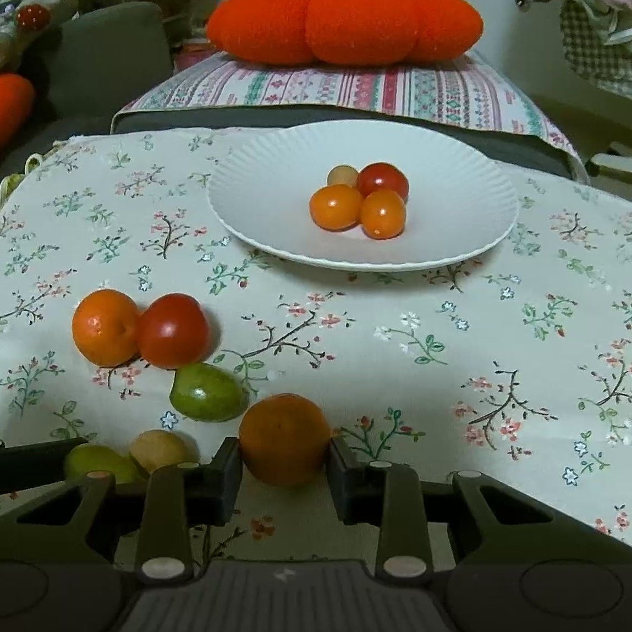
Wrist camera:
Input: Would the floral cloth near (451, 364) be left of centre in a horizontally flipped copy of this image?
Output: Yes.
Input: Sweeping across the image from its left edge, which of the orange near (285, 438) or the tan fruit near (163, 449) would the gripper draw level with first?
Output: The tan fruit.
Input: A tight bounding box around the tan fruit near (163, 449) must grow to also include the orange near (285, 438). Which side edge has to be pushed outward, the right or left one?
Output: Right.
